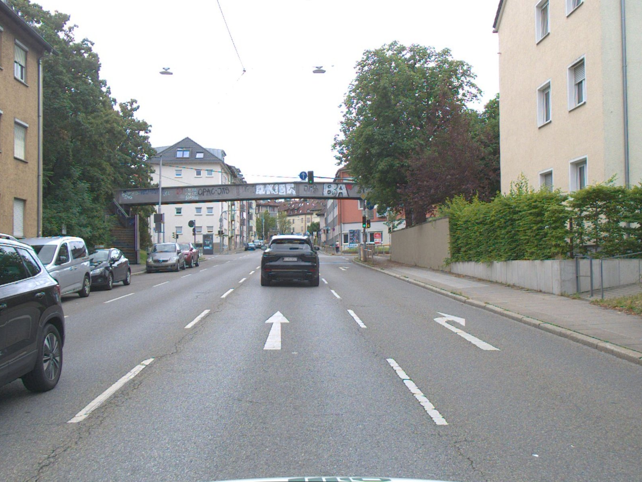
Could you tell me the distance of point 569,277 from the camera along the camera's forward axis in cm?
1562

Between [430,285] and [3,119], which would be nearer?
[430,285]

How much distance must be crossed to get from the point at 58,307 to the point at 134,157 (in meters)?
55.3

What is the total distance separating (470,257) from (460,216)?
1858mm

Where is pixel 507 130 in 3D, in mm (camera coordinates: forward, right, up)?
(26906, 7706, 4347)

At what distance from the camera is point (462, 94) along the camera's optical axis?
3689cm

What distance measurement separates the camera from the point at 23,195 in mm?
24778

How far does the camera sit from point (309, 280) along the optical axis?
21152 millimetres

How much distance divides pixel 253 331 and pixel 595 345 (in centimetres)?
536

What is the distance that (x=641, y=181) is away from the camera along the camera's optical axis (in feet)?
60.9

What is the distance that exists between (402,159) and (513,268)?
1475cm

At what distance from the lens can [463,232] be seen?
84.2 ft

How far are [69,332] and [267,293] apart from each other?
11339 millimetres

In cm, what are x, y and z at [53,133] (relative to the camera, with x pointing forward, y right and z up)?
(3171, -1325, 507)

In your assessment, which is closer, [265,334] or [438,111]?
[265,334]

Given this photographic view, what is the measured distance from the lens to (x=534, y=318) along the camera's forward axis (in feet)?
40.2

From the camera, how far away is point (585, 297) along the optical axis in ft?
50.2

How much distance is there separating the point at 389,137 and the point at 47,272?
1157 inches

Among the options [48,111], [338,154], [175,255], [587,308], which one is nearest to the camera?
[587,308]

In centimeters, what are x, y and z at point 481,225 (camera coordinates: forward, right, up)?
(2248, 553, 53)

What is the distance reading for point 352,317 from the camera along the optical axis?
13.1 metres

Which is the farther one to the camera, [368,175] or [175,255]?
[368,175]

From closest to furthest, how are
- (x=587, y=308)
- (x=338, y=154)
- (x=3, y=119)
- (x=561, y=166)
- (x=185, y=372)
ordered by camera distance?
(x=185, y=372) → (x=587, y=308) → (x=561, y=166) → (x=3, y=119) → (x=338, y=154)
